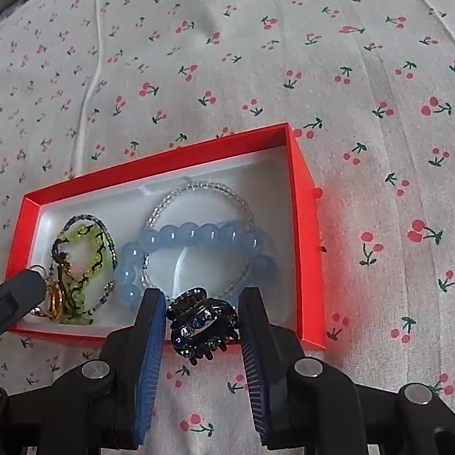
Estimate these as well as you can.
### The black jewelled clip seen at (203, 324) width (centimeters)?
2.4

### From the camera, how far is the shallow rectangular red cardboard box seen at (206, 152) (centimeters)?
17.5

